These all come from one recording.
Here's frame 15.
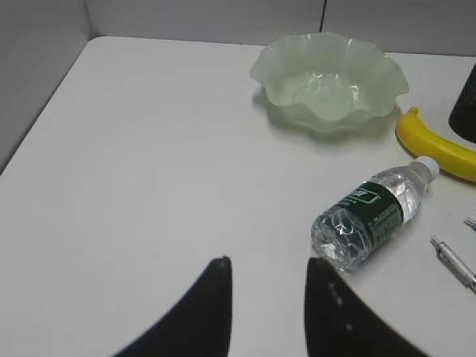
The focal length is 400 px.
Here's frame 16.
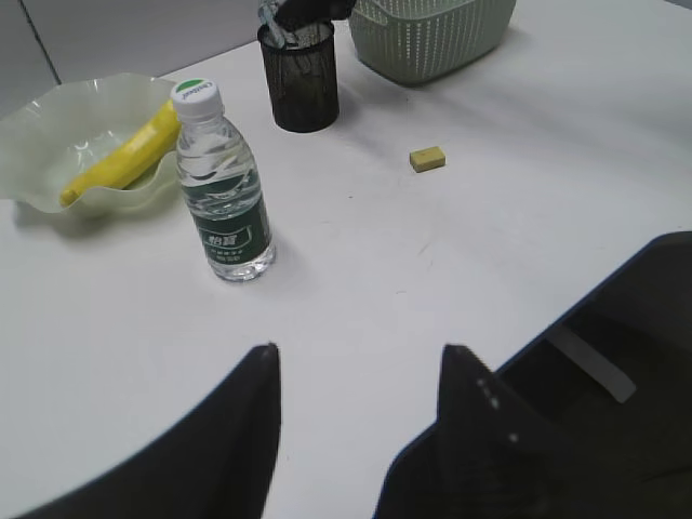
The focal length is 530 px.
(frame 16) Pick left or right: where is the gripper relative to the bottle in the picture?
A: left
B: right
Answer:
B
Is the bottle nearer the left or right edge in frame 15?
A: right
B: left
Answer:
A
